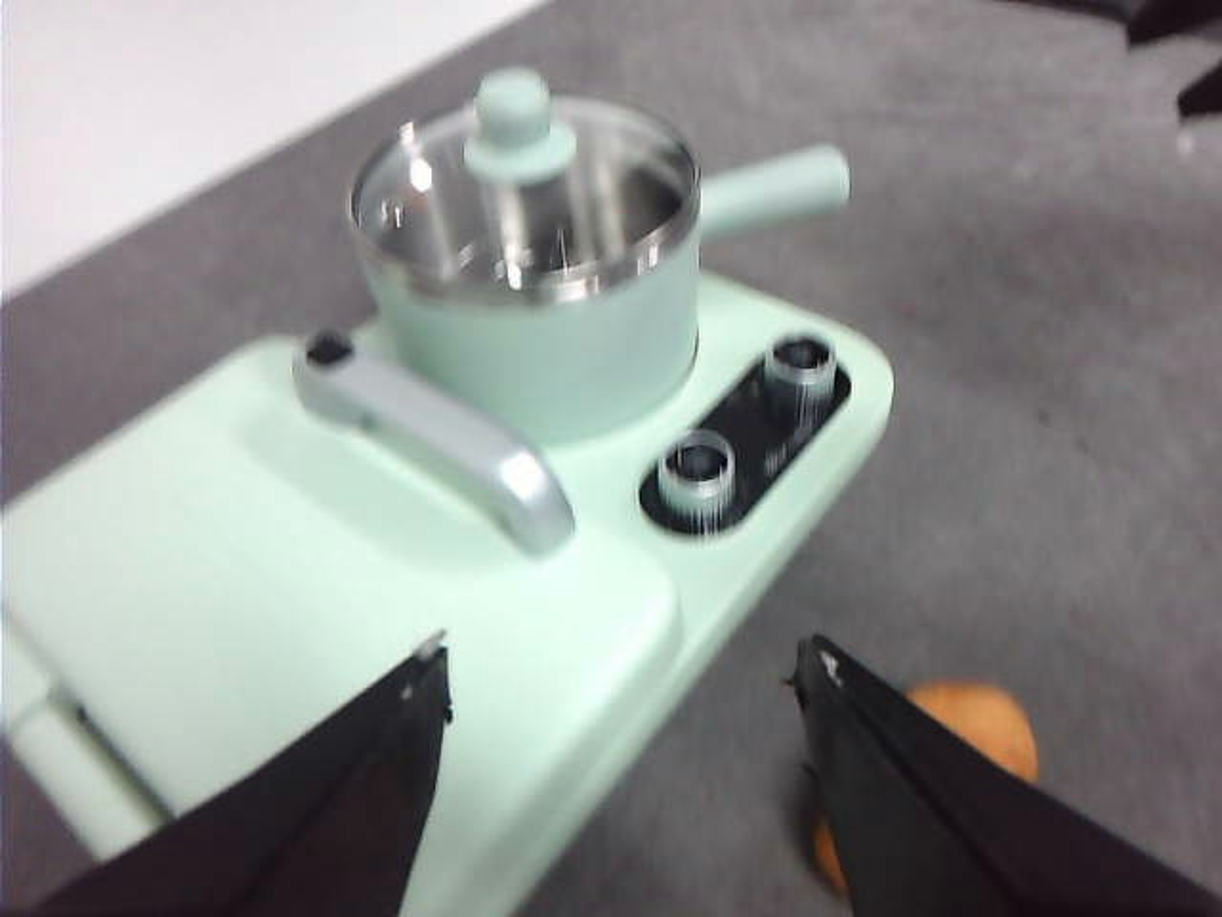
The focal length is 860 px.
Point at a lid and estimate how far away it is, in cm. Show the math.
Position in the image: (506, 182)
Opposite edges: (354, 187), (695, 187)
Size in pixels = 695 - 354 = 341 px
True size ≈ 15.6 cm
Depth = focal length · true size / size in pixels = 860 · 15.6 / 341 = 39.3 cm
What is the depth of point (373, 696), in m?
0.103
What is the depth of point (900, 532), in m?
0.429
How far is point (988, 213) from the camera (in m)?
0.608
